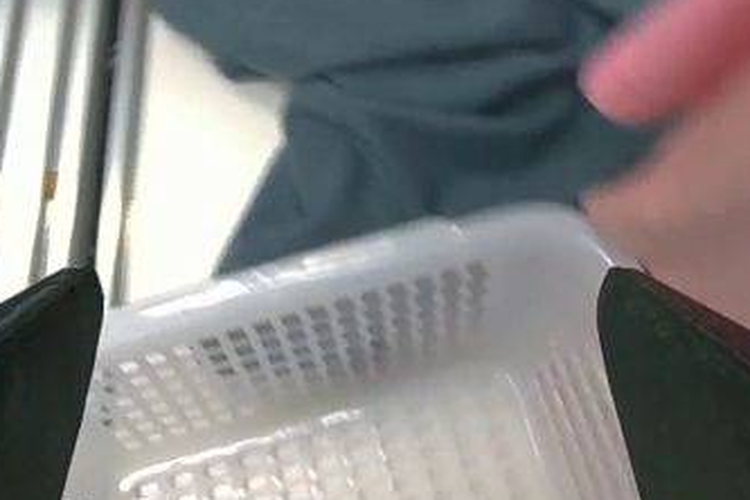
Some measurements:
Query: How far to go forward till I'm level with the white basket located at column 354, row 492? [cm] Format: JSON
Result: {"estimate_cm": 6.2}
